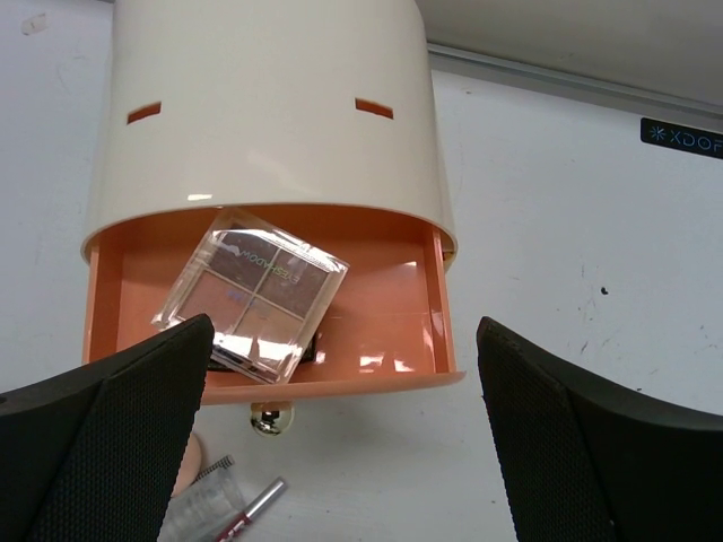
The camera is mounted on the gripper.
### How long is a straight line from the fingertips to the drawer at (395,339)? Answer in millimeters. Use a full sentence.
The gap between the jaw tips and the drawer is about 113 mm.

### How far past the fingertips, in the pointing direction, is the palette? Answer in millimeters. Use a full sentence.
Measured along the approach axis, the fingertips are short of the palette by 42 mm.

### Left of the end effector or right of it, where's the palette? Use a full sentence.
In this image, the palette sits on the gripper's left.

